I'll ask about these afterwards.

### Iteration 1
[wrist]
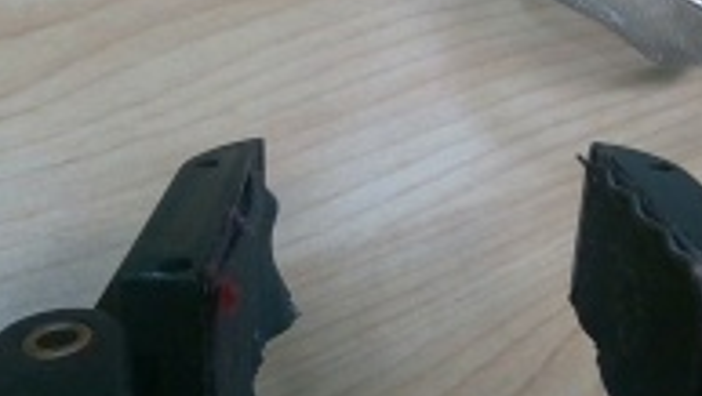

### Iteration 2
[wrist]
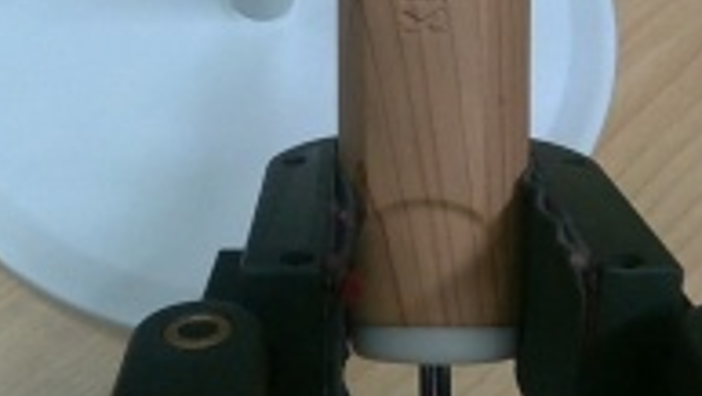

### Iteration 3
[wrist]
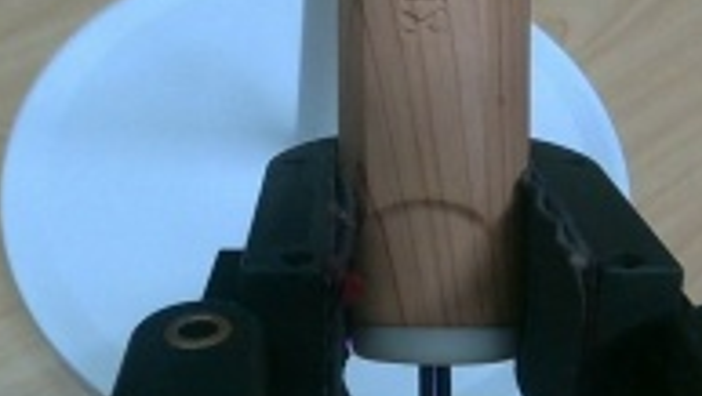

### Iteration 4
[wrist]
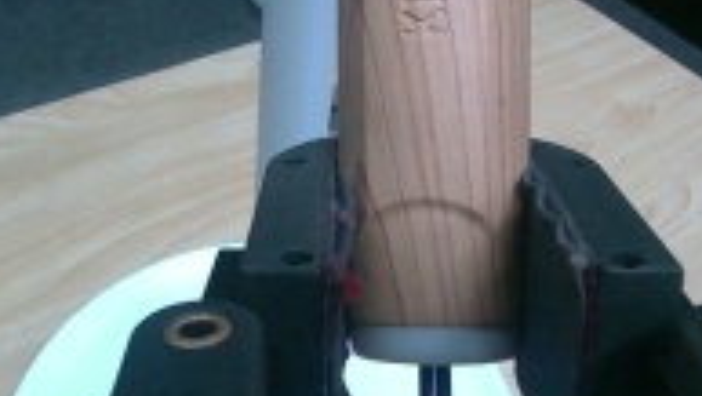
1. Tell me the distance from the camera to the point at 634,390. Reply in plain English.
Roughly 0.079 m.
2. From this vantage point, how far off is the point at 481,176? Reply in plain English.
Estimated at 0.096 m.
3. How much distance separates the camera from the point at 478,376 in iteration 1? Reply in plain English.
I'd estimate 0.145 m.
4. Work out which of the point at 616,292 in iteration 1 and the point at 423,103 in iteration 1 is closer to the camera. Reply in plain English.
The point at 616,292 in iteration 1 is closest.
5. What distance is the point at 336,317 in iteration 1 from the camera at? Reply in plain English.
0.143 m from the camera.
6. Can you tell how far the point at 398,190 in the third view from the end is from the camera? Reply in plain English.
I'd say 0.095 m.
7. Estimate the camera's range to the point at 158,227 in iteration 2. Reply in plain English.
It's roughly 0.204 m from the lens.
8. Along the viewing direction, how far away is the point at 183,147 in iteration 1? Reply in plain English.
Somewhere near 0.151 m.
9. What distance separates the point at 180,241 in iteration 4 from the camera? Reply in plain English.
Estimated at 0.397 m.
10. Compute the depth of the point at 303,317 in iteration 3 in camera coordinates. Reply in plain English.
0.077 m.
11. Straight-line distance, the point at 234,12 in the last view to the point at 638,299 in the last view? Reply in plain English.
It's about 1.564 m.
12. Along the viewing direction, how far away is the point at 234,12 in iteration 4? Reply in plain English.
1.570 m.
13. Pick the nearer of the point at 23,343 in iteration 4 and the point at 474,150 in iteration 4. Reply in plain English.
The point at 474,150 in iteration 4 is the nearer one.
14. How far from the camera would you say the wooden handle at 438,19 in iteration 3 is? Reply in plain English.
Estimated at 0.095 m.
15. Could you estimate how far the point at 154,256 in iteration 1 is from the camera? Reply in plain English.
Maybe 0.077 m.
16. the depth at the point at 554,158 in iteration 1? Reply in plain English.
About 0.176 m.
